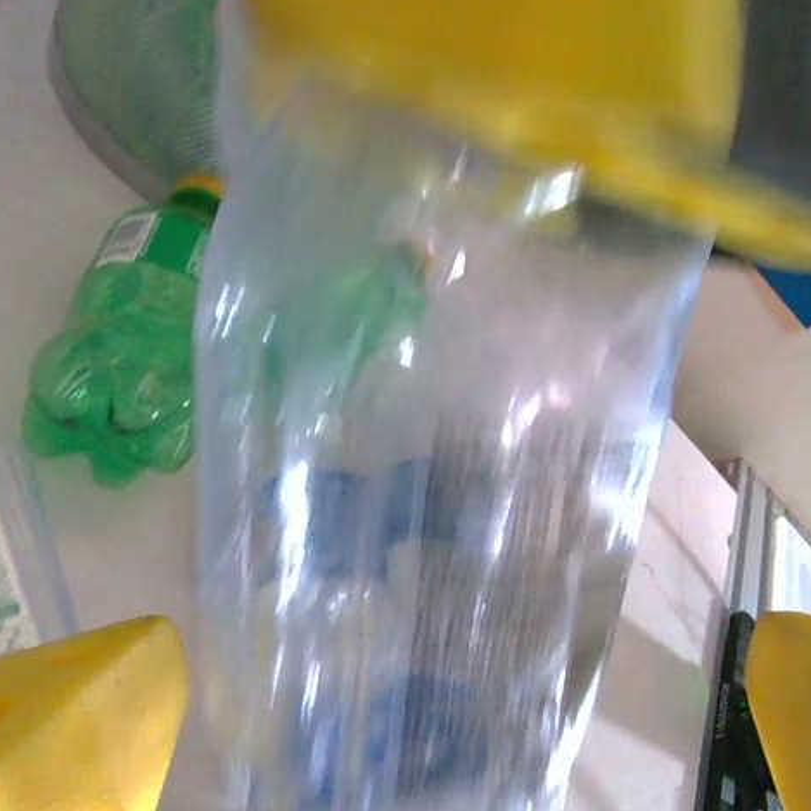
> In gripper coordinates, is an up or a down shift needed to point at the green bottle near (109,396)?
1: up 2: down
2: down
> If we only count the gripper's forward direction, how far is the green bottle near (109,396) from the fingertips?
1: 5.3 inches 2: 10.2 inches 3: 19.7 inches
1: 5.3 inches
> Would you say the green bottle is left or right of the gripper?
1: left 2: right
1: left
